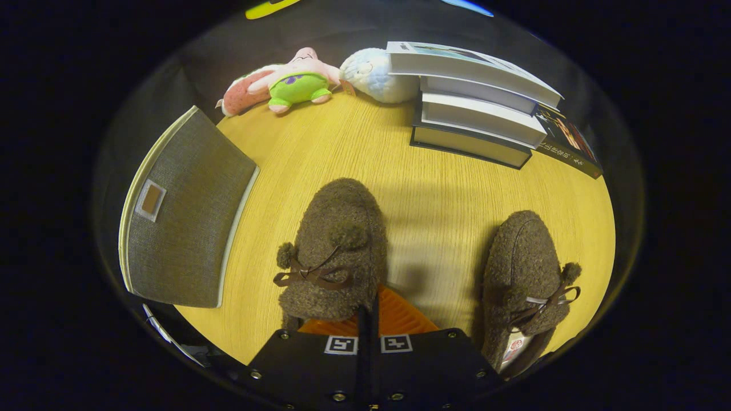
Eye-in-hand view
Depth order question: does the yellow wood-grain desk located at x=434, y=194 come after point x=373, y=263 going away from the camera? (Y/N)
Y
In this photo, does the white fluffy plush located at x=373, y=74 lie less than 20 inches from the point the shot was taken from? (Y/N)
Y
Depth reading at point x=530, y=220? Reply in plain English.
It's 4.8 inches away.
Point x=368, y=164 or point x=314, y=345: which one is nearer the camera? Reply in plain English.
Point x=314, y=345.
How far does the camera sit from point x=264, y=314? Reply in plain English.
It's about 7.0 inches away.
